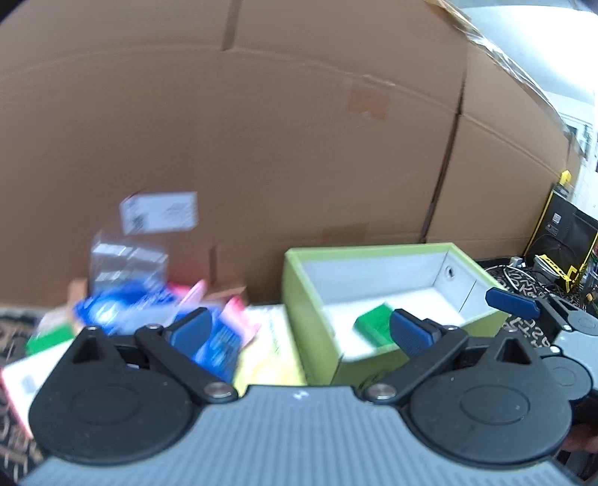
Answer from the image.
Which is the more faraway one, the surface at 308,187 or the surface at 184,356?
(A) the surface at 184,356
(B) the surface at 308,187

B

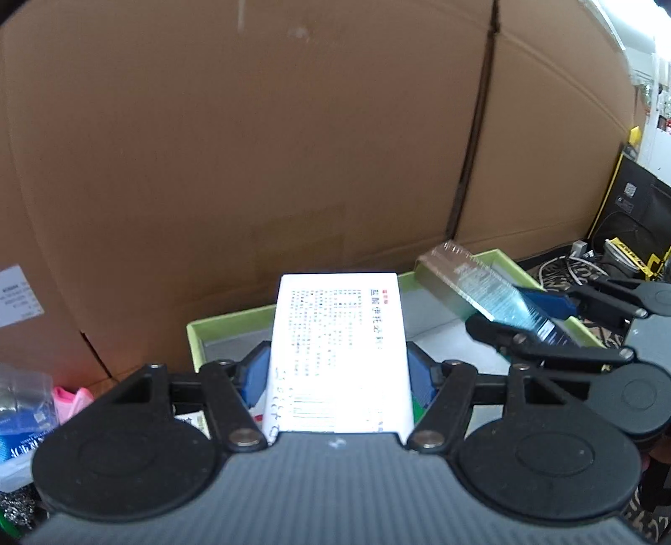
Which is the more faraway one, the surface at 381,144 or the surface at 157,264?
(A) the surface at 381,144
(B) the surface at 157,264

A

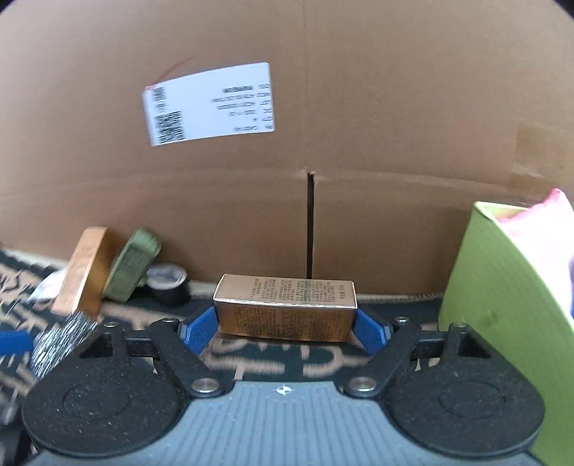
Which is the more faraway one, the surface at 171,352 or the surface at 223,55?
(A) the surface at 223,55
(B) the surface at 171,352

A

